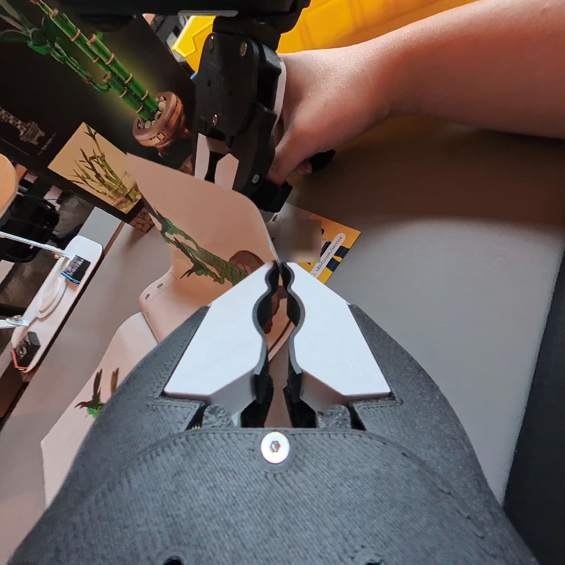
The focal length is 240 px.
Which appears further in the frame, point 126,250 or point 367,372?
point 126,250

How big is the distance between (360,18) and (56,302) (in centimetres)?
53.9

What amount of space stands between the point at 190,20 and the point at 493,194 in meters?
0.346

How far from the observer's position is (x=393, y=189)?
0.184m

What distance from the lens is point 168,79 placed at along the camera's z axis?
26.2 cm

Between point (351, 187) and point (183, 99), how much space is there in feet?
0.768

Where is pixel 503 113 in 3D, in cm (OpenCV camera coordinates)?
(12.6, -9.7, 13.6)

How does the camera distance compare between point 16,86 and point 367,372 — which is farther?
point 16,86

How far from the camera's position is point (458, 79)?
0.441 ft

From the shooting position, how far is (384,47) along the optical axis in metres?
0.144

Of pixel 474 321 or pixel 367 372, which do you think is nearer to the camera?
pixel 367 372

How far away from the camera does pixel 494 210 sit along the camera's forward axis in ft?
0.479

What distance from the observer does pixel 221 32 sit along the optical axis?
0.454ft

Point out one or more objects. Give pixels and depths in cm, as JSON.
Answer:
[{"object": "black set box", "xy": [76, 76], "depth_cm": 22.6}, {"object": "yellow bin", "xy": [351, 24], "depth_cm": 18.6}]

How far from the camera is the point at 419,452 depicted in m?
0.052

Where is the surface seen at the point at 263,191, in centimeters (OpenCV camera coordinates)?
(-1.4, -6.6, 17.1)

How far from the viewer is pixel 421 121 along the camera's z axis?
194 millimetres

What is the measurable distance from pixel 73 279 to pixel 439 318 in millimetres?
489
